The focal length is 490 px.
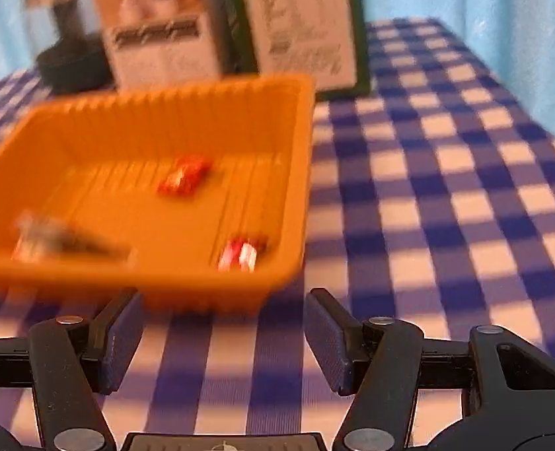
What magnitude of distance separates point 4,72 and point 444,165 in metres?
1.068

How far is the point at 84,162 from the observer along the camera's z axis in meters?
0.454

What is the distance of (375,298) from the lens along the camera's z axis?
0.304 meters

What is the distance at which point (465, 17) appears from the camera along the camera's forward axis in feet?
2.373

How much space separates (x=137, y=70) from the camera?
22.41 inches

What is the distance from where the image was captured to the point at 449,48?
1.893 feet

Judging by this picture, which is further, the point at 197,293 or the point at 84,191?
the point at 84,191

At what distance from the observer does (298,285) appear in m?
0.322

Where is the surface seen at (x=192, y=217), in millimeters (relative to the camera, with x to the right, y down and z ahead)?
(-66, -6, 383)

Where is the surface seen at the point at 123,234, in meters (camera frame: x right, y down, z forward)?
(-0.122, 0.008, 0.380)

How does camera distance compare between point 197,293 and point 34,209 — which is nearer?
point 197,293

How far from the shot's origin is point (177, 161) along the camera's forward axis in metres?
0.441

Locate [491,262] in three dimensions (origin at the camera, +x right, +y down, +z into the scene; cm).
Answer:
(14.3, 2.7, 31.0)

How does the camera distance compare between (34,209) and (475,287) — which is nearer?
(475,287)

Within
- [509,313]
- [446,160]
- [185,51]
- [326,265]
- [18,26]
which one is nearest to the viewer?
[509,313]

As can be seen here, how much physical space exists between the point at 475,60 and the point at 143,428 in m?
0.522

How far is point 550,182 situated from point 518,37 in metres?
0.478

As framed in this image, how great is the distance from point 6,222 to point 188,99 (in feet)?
0.623

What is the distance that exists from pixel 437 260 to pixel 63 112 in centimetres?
35.2

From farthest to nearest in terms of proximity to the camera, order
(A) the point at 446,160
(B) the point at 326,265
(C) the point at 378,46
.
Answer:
1. (C) the point at 378,46
2. (A) the point at 446,160
3. (B) the point at 326,265

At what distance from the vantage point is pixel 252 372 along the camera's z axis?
275 mm

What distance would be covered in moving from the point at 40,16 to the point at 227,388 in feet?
1.872

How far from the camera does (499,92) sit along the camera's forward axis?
1.532 feet
